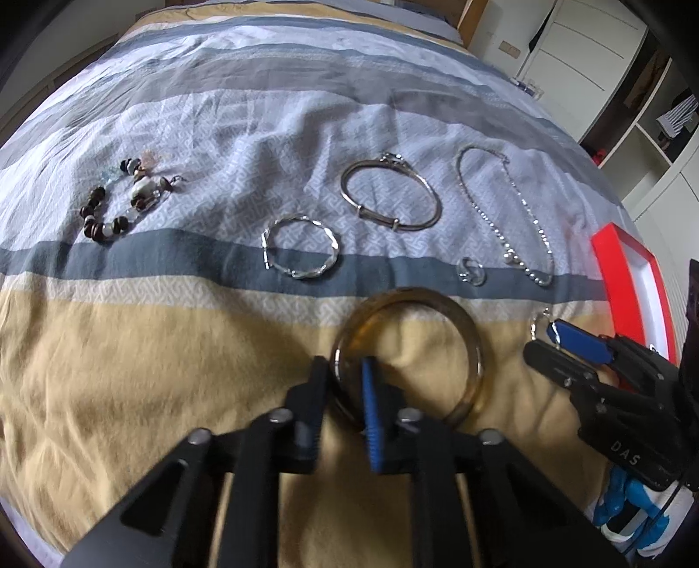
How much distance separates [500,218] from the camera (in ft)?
0.577

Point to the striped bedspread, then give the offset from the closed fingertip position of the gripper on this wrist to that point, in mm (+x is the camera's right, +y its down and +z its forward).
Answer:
(175, 348), offset (-70, -12, -38)

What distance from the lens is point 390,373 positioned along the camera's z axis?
11.4 centimetres

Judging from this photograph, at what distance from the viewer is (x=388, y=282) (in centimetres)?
13.4

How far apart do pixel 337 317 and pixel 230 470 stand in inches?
3.05

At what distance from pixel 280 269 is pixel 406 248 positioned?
0.071 m

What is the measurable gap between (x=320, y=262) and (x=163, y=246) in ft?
0.264

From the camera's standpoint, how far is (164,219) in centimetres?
11.4

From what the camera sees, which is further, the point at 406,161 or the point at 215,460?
the point at 406,161

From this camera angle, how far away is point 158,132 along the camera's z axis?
0.145m

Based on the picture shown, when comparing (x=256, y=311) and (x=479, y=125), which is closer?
(x=256, y=311)

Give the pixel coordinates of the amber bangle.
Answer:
(409,355)

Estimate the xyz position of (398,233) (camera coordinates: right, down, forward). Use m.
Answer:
(0.030, -0.035, 0.152)

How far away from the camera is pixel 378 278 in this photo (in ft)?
0.439

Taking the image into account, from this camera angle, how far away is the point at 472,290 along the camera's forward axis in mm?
144

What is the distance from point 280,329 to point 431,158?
18.2 cm

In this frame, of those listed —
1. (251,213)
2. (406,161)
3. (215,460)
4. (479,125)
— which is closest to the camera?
(215,460)

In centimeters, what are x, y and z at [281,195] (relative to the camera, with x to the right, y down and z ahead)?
(-3.7, -5.6, 14.3)

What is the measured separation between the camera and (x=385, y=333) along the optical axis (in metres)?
0.121
